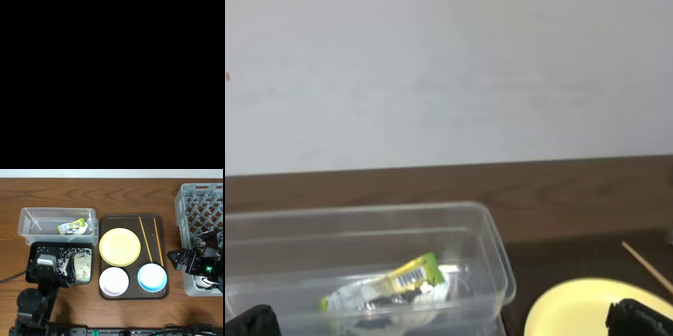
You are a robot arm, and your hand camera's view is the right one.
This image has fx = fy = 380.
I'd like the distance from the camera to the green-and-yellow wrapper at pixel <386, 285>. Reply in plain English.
The camera is separated from the green-and-yellow wrapper at pixel <386, 285> by 392 millimeters.
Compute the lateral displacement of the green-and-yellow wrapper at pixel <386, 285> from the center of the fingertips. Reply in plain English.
Seen from the wrist camera, the green-and-yellow wrapper at pixel <386, 285> is offset from the fingertips by 57 millimeters to the left.
